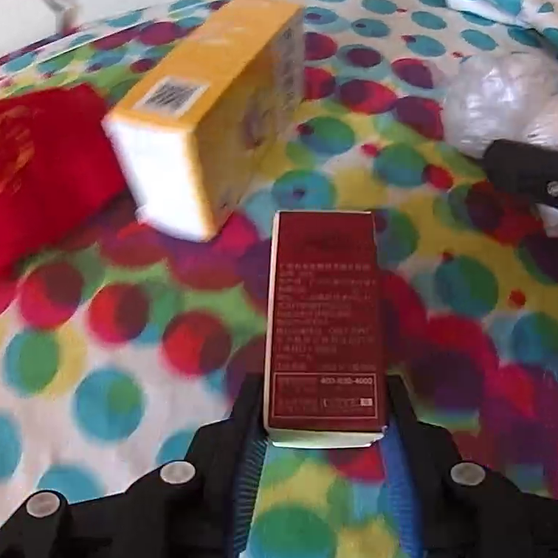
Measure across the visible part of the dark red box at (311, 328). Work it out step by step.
Physical span ≈ 2.8 cm
Endpoints: (267, 328), (384, 330)
Span in pixels = √((384 − 267)² + (330 − 328)²) = 117 px
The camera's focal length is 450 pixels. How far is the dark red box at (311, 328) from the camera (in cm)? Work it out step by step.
Distance = focal length × physical span ÷ span in pixels = 450 × 2.8 ÷ 117 = 10.8 cm
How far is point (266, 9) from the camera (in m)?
0.150
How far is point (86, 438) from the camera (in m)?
0.116
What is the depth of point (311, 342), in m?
0.107
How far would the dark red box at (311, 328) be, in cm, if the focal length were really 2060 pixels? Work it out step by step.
Distance = focal length × physical span ÷ span in pixels = 2060 × 2.8 ÷ 117 = 49.3 cm
